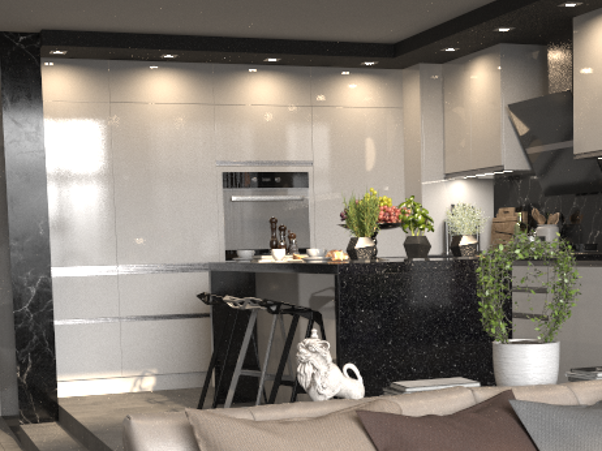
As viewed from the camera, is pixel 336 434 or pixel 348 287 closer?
pixel 336 434

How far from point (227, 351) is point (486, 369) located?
177cm

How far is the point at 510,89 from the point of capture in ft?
25.5

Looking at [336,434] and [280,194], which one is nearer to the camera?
[336,434]

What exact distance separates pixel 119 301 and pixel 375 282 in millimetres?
3213

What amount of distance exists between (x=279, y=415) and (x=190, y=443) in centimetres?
26

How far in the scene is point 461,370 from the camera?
212 inches

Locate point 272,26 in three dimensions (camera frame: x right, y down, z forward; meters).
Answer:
(-0.18, -1.26, 7.55)

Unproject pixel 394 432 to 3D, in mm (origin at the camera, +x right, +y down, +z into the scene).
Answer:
(232, 513, 2794)

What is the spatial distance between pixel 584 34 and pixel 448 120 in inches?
69.9

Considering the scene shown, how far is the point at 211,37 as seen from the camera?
7.82m

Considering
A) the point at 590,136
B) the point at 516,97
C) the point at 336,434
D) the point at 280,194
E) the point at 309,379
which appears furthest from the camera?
the point at 280,194

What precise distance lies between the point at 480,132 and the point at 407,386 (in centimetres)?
478

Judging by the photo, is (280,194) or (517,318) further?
(280,194)

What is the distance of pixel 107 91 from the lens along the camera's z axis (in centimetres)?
803

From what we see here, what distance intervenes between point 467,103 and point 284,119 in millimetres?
1322

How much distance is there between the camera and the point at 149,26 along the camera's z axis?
24.4 ft

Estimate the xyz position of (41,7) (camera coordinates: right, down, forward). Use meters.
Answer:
(-1.49, -1.24, 6.80)

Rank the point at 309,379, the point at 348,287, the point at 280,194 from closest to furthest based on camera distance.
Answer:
the point at 309,379
the point at 348,287
the point at 280,194

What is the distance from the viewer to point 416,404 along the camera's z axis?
122 inches

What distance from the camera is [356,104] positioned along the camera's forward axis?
8.66 m

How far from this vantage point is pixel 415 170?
28.2ft

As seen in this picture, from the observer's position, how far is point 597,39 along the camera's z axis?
6.70 meters
